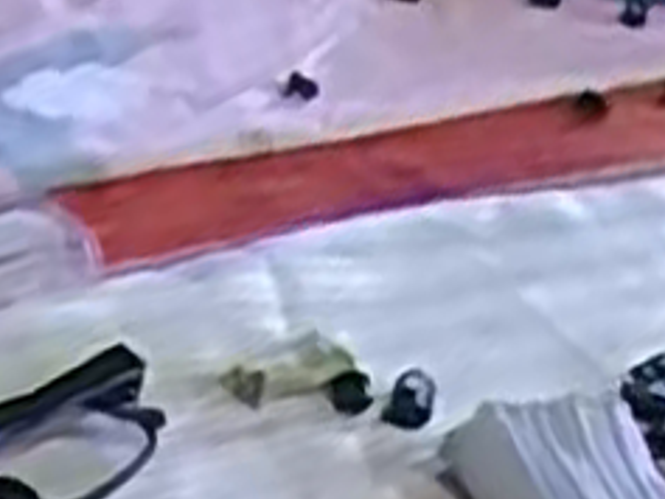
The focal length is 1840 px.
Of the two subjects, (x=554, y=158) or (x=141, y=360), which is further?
(x=554, y=158)

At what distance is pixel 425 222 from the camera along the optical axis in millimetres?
738

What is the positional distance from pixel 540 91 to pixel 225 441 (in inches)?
14.55

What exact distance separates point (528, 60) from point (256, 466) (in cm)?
38.4

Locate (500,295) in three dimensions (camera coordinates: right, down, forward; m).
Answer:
(0.063, 0.017, 0.695)

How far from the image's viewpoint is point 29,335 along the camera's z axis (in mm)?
630

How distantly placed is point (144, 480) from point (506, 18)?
41.4 centimetres

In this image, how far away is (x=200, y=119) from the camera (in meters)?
0.816

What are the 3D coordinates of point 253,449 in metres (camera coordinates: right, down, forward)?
(-0.026, 0.065, 0.598)

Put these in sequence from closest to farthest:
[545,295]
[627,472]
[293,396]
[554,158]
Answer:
[627,472], [293,396], [545,295], [554,158]

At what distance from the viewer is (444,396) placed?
0.630 m

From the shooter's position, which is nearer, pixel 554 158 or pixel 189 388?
pixel 189 388

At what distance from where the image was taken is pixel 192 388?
61.6 cm

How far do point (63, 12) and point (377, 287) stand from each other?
1.102 feet

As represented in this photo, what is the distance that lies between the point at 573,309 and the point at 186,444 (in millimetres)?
180

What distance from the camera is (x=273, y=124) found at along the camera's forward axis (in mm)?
809

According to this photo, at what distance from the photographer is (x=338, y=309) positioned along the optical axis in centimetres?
68.2

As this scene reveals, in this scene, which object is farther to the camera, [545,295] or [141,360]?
[545,295]

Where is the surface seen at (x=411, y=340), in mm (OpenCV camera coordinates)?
(29, 34, 688)

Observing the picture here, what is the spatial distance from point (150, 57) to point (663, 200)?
10.73 inches

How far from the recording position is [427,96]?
2.904 ft

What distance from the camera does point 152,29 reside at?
89.6 cm

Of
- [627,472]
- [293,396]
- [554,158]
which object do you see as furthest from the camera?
[554,158]
